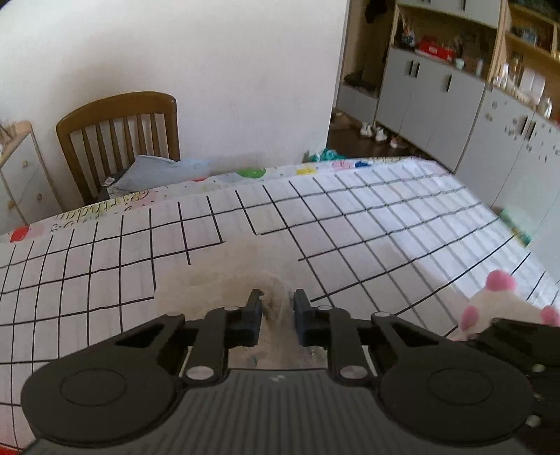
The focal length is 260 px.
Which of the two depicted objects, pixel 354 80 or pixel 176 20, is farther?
pixel 354 80

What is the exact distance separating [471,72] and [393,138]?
1069mm

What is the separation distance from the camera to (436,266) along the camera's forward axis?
272 mm

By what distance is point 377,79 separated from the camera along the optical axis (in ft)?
7.243

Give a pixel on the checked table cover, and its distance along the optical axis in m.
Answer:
(350, 224), 0.314 m

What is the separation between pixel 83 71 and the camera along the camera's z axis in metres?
0.566

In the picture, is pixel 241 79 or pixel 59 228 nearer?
pixel 59 228

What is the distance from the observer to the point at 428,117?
1.751 meters

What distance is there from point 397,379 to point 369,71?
2.982 metres

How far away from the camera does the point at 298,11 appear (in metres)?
0.741

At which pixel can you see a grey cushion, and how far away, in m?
[158, 172], 0.734 m

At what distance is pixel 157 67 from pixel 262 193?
74.2cm

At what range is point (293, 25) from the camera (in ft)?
2.554

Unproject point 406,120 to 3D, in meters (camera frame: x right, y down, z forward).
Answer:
(1.151, -1.003, 1.971)

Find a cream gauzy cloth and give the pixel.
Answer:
[217, 291]

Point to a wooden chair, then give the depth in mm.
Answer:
[129, 105], 654 mm

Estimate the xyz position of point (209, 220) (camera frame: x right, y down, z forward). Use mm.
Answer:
(-79, -15, 298)

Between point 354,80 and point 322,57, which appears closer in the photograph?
point 322,57

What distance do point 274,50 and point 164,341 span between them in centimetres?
106.6

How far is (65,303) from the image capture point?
0.198m

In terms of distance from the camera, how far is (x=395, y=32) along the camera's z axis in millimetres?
1664
